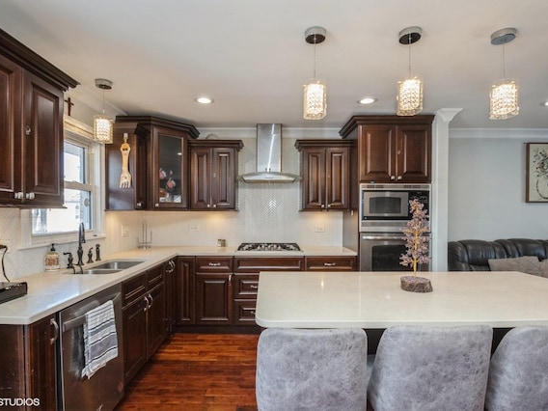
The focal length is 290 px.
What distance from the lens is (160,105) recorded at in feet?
9.92

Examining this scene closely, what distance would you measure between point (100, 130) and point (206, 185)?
1.49m

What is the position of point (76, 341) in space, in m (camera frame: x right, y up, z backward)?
(-1.09, -0.75, -1.61)

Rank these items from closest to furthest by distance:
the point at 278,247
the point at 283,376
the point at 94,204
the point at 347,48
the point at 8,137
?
the point at 283,376
the point at 8,137
the point at 347,48
the point at 94,204
the point at 278,247

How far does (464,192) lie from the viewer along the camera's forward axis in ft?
13.1

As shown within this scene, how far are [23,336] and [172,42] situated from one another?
1800 mm

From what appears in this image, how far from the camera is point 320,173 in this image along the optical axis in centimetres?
366

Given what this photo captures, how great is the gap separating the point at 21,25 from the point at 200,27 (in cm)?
104

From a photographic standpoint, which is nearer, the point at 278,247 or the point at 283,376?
the point at 283,376

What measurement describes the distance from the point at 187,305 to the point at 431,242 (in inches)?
109

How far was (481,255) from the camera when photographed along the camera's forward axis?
3.47m

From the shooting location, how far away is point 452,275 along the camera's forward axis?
2255 millimetres

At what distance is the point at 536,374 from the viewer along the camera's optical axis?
3.91 feet

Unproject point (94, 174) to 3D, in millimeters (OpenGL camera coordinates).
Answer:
(-1839, 320, -2972)

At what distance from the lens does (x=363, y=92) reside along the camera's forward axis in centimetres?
269

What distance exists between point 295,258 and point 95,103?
8.51ft

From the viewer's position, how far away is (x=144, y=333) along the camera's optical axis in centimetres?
249

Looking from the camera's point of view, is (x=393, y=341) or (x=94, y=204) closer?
(x=393, y=341)

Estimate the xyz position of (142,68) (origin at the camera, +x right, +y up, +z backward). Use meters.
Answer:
(-1.00, 1.04, -2.22)

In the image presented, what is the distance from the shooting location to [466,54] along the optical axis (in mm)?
2055

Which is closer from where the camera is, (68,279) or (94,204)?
(68,279)

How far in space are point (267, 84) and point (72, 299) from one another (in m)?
2.08

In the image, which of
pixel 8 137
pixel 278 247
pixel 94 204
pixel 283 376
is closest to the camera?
pixel 283 376
